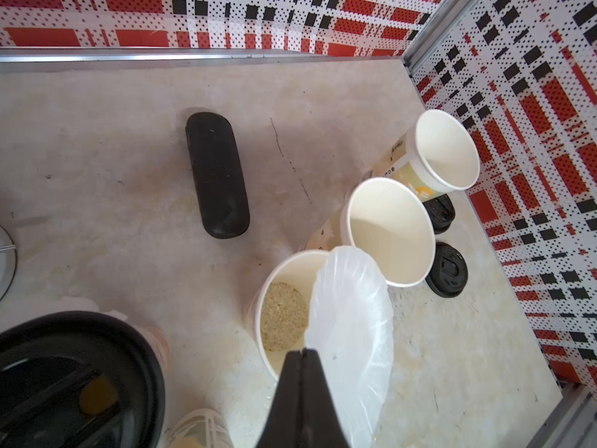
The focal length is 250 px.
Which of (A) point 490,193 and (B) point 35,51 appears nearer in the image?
(B) point 35,51

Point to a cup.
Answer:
(296, 267)

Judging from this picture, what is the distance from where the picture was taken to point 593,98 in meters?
0.391

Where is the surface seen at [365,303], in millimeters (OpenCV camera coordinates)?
(38, 42, 143)

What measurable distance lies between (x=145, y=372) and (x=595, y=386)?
765 mm

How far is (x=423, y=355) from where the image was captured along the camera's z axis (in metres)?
0.384

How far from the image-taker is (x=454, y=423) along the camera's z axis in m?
0.373

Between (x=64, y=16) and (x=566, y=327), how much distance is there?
95.8cm

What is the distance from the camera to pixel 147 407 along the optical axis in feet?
0.401

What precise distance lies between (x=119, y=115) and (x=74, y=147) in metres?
0.063

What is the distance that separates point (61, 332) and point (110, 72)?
351 mm

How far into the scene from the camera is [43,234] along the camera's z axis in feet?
0.873

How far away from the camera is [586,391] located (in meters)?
0.484

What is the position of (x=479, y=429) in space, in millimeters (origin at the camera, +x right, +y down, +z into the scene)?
(276, 293, 384)

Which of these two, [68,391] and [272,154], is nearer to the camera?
[68,391]

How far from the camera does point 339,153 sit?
433mm

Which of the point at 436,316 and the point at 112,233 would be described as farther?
the point at 436,316

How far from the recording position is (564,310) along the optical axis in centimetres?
49.1
